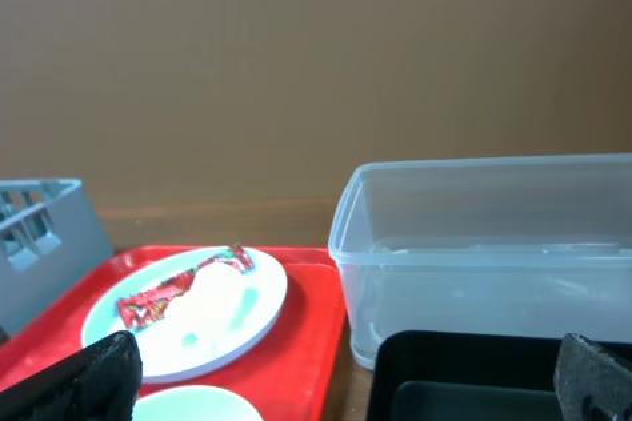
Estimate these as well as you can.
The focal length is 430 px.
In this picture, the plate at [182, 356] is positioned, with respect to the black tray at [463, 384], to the left.
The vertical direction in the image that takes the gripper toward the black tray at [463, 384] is down.
